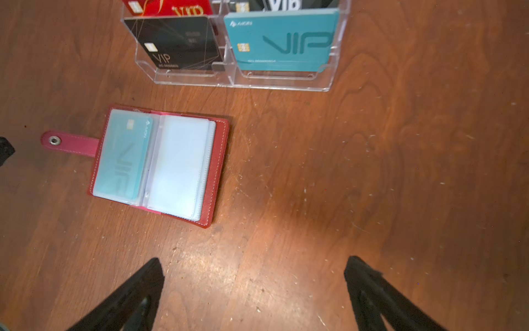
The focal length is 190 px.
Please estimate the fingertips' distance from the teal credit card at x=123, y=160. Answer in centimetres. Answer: ~18.9 centimetres
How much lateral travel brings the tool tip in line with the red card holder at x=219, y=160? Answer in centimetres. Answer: Left by 3.3 centimetres
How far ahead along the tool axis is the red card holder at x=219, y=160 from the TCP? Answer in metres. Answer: ~0.105 metres
